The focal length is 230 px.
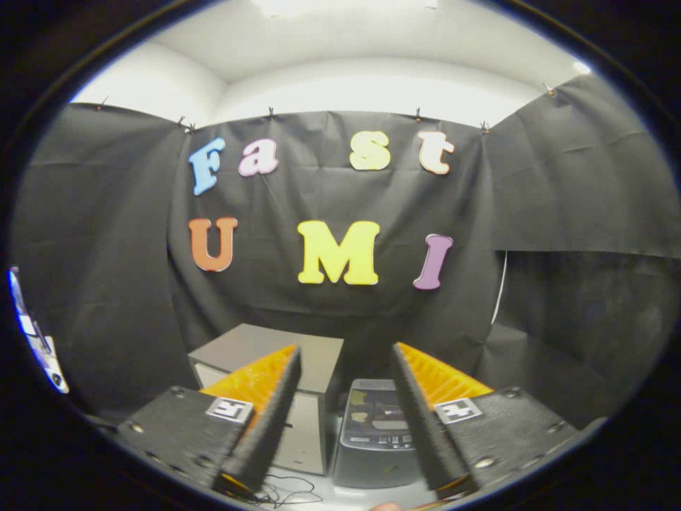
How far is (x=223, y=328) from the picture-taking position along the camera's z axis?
1.032 m

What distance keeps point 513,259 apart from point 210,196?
154.1 cm

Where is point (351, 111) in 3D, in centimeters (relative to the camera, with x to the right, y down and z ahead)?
(4.7, -88.0, 97.7)

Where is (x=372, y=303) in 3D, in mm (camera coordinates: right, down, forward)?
(146, 251, 1017)

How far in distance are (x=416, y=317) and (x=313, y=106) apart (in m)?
1.386

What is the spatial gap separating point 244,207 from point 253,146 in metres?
0.383

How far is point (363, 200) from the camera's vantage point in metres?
0.990

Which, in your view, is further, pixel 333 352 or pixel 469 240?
pixel 469 240

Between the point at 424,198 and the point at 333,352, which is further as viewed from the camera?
the point at 424,198

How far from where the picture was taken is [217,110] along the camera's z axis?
1004 mm

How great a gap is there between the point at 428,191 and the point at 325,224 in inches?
19.92

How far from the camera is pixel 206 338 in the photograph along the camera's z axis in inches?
40.58

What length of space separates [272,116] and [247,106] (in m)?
0.239

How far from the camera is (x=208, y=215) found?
3.383 feet

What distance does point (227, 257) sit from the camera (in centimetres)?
102.8

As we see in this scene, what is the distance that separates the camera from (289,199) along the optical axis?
100.3 cm

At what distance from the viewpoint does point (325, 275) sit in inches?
39.71

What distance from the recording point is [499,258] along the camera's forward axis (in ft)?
2.950

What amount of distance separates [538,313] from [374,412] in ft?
2.429

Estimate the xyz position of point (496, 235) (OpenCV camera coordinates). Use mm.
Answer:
(729, -109, 884)

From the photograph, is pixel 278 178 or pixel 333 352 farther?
pixel 278 178
